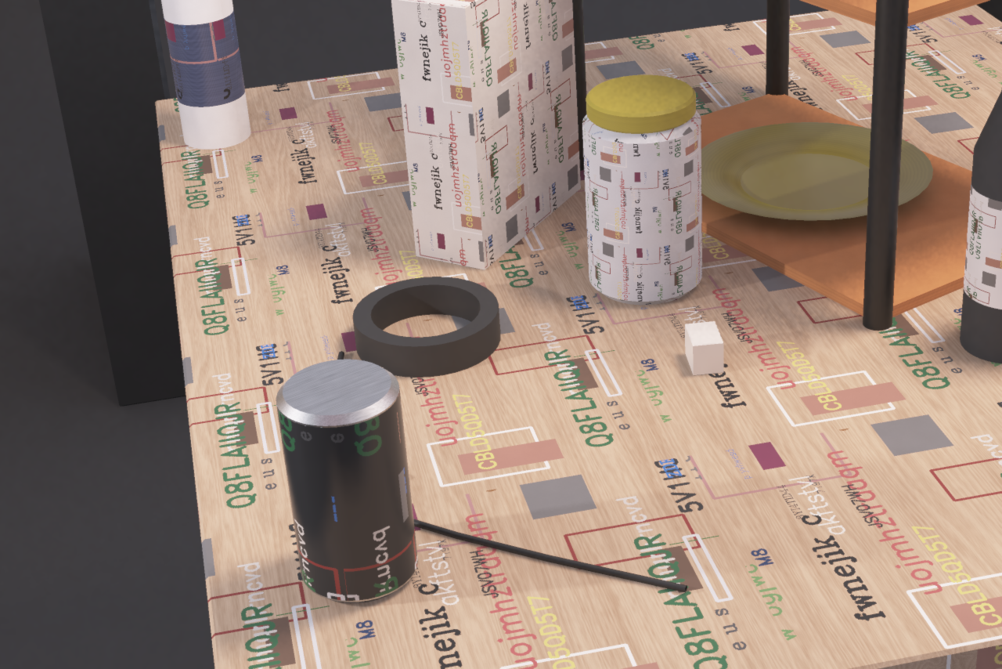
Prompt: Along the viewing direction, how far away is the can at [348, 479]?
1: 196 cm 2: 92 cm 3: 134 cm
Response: 2: 92 cm

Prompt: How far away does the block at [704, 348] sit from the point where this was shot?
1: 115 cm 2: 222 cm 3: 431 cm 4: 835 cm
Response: 1: 115 cm

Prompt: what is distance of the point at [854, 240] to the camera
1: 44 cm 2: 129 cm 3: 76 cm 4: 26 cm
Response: 2: 129 cm

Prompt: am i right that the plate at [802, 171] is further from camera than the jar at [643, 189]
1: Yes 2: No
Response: 1: Yes

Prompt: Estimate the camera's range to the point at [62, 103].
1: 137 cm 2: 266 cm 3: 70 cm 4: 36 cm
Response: 2: 266 cm

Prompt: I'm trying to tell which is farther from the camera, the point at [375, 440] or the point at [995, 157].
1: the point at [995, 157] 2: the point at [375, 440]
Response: 1: the point at [995, 157]

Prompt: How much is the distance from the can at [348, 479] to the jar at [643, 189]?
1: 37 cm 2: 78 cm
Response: 1: 37 cm

